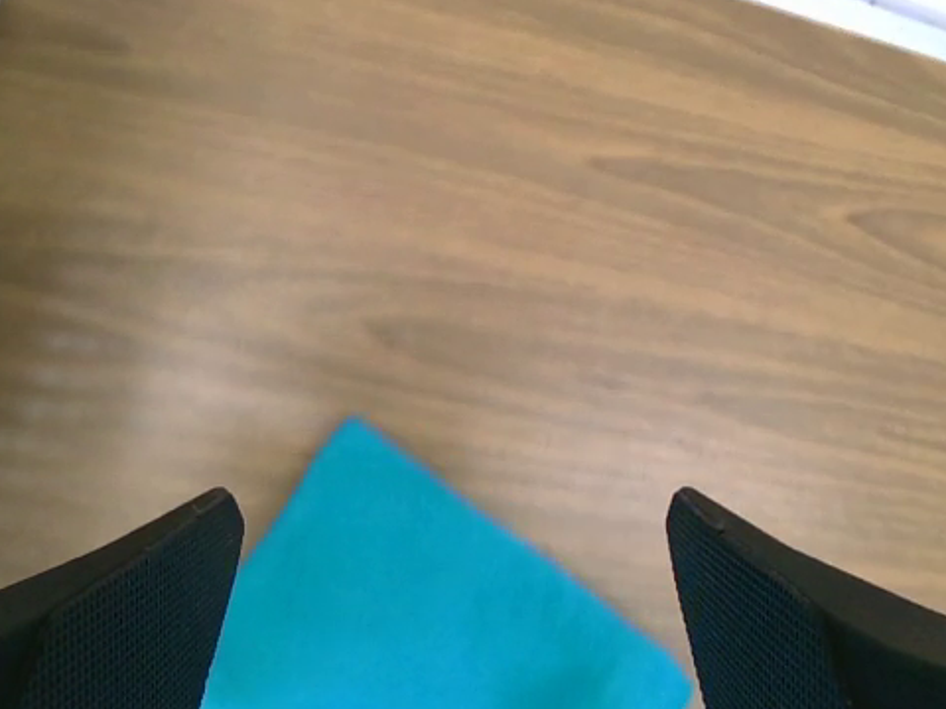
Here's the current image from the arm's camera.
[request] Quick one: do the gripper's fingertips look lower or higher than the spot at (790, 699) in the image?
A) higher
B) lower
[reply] A
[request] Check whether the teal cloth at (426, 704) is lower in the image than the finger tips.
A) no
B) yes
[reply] B
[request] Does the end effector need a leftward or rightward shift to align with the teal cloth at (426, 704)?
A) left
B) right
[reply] A
